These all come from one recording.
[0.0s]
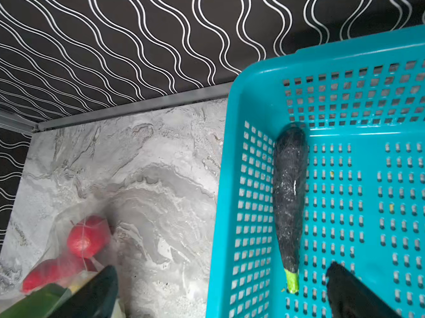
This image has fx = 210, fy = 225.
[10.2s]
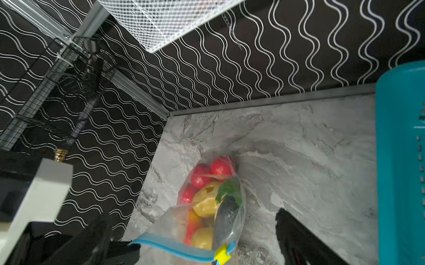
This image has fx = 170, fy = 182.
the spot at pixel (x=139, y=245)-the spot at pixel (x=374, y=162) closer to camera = The spot at pixel (x=139, y=245)
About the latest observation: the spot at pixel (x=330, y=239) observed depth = 29.4 centimetres
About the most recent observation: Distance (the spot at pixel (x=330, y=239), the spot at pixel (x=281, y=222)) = 26.6 centimetres
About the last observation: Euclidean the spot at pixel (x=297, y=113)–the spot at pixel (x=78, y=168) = 65.1 centimetres
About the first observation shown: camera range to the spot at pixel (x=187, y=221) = 31.9 centimetres
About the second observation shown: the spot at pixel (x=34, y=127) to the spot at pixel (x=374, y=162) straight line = 76.4 centimetres
